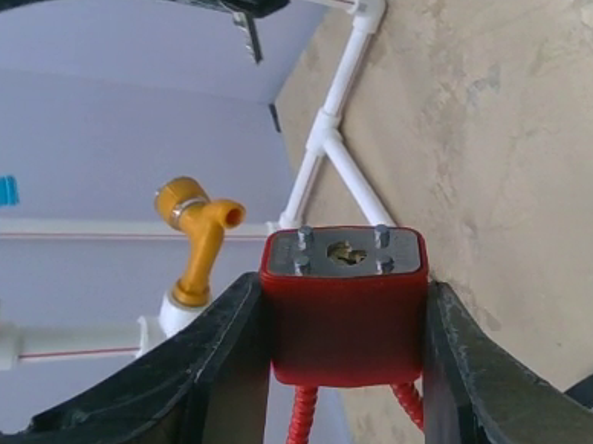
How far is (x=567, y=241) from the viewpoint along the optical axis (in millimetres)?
546

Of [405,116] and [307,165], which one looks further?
[307,165]

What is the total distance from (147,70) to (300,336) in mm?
1010

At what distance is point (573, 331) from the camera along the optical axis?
0.539 metres

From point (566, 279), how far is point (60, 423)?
0.538 metres

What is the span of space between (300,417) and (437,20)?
0.656m

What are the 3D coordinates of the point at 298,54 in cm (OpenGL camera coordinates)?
(0.6, 28.0, -109.2)

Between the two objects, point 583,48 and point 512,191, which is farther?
point 512,191

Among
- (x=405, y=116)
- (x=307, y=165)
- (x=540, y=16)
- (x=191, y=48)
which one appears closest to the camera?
(x=540, y=16)

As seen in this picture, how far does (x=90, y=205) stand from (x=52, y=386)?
0.255 metres

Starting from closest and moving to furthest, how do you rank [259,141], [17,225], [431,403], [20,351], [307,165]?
[431,403] → [20,351] → [17,225] → [307,165] → [259,141]

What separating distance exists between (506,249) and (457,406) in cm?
56.5

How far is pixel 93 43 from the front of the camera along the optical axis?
3.314 feet

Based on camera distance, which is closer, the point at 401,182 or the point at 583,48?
the point at 583,48

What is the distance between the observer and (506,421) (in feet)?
0.240

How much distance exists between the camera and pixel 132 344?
525mm

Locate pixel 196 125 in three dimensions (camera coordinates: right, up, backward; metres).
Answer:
(-0.160, 0.159, -1.104)

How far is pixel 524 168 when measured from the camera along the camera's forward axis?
0.598 metres

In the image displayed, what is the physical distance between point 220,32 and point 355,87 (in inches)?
10.33

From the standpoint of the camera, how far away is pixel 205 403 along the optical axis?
8.6 centimetres

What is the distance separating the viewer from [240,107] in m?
1.166

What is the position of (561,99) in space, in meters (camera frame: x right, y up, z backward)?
(0.237, 0.109, -0.557)

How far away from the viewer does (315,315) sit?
0.424ft
